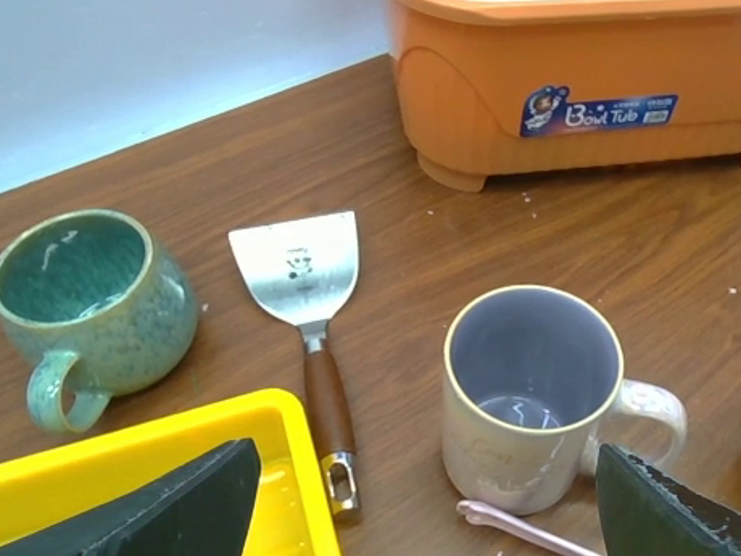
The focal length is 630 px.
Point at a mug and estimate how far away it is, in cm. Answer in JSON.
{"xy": [89, 321], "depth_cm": 34.5}
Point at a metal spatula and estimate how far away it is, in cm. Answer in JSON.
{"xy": [297, 265], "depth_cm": 45.2}
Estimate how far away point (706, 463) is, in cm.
39.8
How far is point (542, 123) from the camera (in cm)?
46.6
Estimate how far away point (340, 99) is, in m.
0.60
